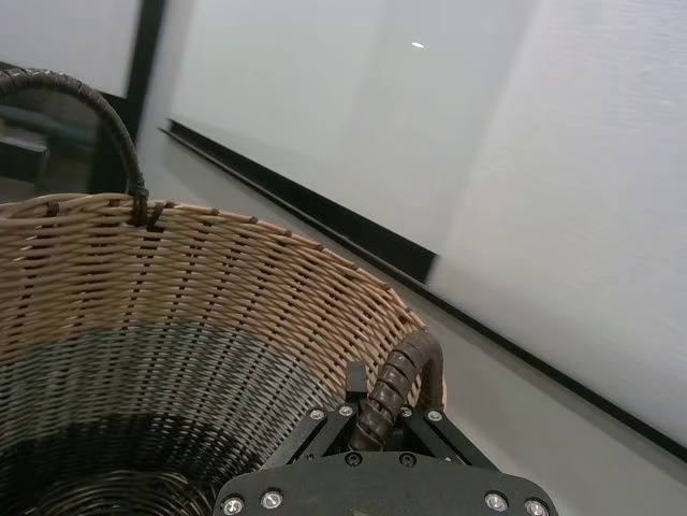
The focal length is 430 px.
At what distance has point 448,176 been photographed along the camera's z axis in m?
0.484

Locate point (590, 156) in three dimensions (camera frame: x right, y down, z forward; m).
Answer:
(0.250, -0.105, 0.424)

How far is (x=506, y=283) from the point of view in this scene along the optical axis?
0.472m

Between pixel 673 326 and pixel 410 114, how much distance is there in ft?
1.162

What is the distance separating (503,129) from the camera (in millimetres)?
451

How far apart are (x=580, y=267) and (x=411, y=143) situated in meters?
0.231

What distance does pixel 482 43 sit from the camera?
17.62 inches

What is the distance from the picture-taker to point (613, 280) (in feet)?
1.416

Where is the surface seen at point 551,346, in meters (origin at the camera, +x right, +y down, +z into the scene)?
(0.228, 0.094, 0.462)

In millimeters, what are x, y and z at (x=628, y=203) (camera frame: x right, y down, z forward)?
(283, -56, 417)

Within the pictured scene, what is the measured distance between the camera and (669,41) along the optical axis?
1.265 feet

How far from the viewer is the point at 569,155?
431mm

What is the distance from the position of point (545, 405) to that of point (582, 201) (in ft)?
0.776

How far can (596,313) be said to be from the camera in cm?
44.1

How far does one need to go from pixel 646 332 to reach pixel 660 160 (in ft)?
0.560

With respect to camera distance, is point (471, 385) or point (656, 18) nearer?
point (656, 18)

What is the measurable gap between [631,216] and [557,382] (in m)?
0.196

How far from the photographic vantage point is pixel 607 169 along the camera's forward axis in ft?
1.379

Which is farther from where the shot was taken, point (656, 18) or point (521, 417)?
point (521, 417)

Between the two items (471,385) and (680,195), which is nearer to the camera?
(680,195)

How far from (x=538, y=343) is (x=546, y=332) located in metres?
0.015
